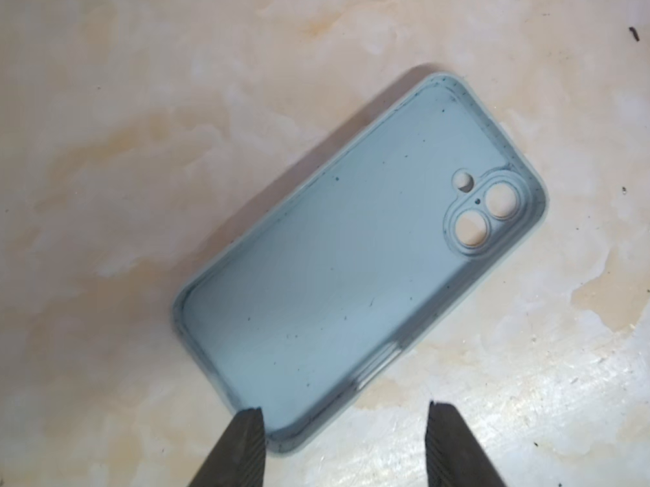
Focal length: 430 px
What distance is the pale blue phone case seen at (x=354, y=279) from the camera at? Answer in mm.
It's 181 mm away.

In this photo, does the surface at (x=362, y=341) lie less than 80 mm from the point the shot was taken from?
No.

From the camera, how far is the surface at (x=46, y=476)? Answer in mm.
Maybe 179 mm.

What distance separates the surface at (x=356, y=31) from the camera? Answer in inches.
Around 7 in.

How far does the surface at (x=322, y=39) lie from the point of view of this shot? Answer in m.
The camera is 0.18 m from the surface at (x=322, y=39).

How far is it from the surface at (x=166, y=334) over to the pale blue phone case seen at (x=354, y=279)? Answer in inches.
It's about 3 in.

